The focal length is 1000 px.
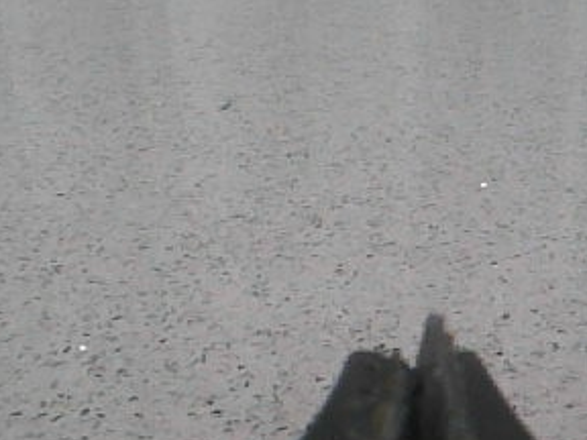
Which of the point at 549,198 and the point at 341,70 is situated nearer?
the point at 549,198

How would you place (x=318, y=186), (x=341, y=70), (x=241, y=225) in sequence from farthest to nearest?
(x=341, y=70) > (x=318, y=186) > (x=241, y=225)

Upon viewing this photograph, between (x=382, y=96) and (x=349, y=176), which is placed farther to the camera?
(x=382, y=96)

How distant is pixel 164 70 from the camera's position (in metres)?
0.506

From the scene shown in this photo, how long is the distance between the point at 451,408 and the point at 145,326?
0.201m

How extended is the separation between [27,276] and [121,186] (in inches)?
2.68

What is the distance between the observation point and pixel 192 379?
269 millimetres

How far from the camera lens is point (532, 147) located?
40.8cm

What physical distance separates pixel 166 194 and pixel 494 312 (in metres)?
0.138

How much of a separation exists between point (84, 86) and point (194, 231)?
0.546ft

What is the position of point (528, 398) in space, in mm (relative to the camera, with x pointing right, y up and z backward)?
(61, -46, -255)

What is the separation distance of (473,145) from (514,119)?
3.8 centimetres

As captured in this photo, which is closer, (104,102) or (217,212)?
(217,212)

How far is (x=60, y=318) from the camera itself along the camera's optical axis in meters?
0.298

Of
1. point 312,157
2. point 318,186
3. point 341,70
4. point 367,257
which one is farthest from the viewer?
point 341,70

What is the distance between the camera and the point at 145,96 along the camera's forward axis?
18.57 inches

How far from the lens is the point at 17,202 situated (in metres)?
0.369

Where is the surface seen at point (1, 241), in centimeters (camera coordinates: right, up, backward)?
(-9.5, -0.7, -34.3)

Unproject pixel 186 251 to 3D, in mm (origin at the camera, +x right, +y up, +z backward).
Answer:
(-34, -10, -333)

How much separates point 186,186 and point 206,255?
56mm

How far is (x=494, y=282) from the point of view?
1.015 feet

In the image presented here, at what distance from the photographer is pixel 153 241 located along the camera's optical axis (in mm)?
341

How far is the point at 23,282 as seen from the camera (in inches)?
12.51
